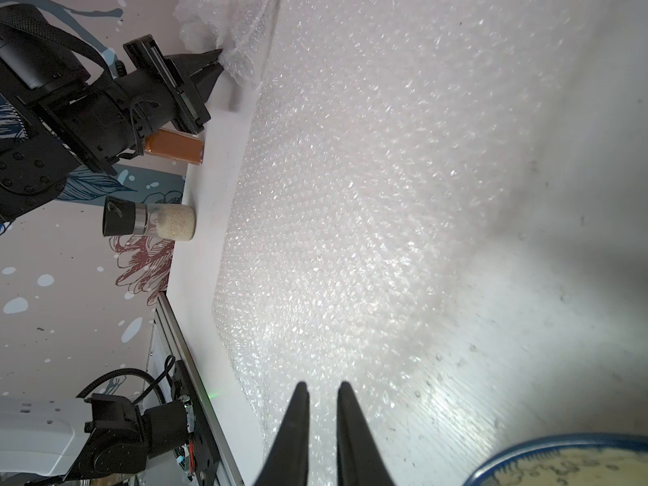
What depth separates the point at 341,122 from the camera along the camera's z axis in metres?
0.23

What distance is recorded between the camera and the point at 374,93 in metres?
0.21

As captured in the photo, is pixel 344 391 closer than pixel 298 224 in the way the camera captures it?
Yes

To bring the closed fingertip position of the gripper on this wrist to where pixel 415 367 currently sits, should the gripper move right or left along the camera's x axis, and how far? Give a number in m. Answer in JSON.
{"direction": "right", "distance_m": 0.059}

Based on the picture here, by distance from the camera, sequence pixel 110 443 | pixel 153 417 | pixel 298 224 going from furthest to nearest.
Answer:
pixel 153 417, pixel 110 443, pixel 298 224

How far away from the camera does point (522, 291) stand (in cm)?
13.7

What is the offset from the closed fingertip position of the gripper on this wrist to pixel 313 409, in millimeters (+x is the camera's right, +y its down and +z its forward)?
(-9, 87, 146)

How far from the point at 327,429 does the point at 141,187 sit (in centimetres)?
57.5

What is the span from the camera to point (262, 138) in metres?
0.33

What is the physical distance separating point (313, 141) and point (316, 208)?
0.201 ft

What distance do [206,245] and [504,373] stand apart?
0.43m

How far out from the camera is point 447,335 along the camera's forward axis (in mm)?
162

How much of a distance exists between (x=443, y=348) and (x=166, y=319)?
0.61 meters

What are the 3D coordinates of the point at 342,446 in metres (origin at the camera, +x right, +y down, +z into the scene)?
(0.005, 0.049, 0.070)

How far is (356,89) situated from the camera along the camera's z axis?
0.22 m

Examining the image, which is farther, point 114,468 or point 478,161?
point 114,468

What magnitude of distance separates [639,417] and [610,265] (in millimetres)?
56

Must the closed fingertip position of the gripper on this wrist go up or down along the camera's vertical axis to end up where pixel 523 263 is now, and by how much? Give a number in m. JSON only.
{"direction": "up", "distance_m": 0.041}

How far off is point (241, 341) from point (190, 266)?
0.23 meters

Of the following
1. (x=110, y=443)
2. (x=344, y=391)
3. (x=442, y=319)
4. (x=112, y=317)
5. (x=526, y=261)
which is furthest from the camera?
(x=112, y=317)

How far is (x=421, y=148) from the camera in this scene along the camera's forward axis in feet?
0.58

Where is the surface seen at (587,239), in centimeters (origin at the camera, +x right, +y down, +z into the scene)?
(11.6, -0.2, 12.1)

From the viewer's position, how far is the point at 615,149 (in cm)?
11.6

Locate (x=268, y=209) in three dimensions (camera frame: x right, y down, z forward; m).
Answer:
(-0.064, -0.036, 0.312)

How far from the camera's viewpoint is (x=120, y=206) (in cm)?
42.3

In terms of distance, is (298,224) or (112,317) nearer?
(298,224)

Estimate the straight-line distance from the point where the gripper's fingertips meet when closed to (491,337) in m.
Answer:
0.10
